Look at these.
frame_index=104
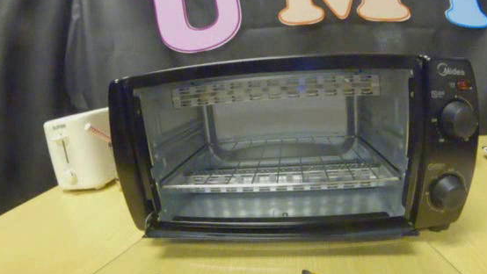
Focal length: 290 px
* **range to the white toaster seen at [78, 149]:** 18.1 in
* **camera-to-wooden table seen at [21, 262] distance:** 10.3 in
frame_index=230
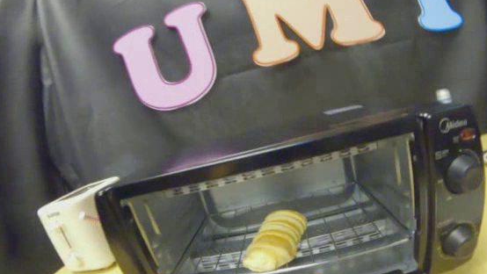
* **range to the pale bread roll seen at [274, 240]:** 10.0 in
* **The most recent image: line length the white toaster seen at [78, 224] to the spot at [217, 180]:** 14.3 in
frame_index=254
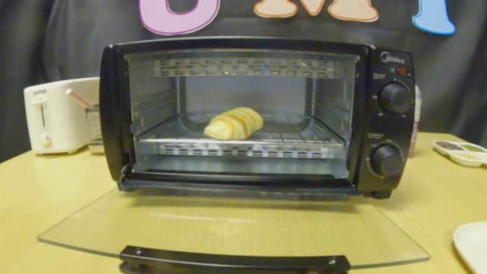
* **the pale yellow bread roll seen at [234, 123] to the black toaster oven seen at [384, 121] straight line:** 6.5 in
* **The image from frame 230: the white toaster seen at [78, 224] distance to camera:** 16.4 in
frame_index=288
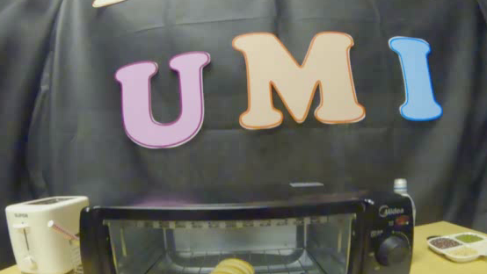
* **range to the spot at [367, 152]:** 28.3 in
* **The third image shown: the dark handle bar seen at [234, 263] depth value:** 6.1 in
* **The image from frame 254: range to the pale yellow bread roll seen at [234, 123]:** 12.9 in
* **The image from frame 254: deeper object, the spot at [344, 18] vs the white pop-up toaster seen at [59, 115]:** the spot at [344, 18]
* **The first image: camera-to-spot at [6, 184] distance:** 24.0 in
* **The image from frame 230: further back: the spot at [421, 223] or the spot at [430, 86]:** the spot at [430, 86]
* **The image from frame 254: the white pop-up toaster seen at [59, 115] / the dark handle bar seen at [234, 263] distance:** 19.1 in
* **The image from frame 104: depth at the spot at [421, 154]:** 8.5 in
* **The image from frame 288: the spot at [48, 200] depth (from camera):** 21.4 in
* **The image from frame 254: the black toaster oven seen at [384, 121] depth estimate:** 11.1 in
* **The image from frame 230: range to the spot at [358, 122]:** 8.6 in
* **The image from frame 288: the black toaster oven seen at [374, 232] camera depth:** 9.4 in
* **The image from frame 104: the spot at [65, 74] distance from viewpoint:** 31.7 in
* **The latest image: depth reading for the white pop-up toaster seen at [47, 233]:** 15.7 in
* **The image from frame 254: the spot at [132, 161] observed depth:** 12.2 in
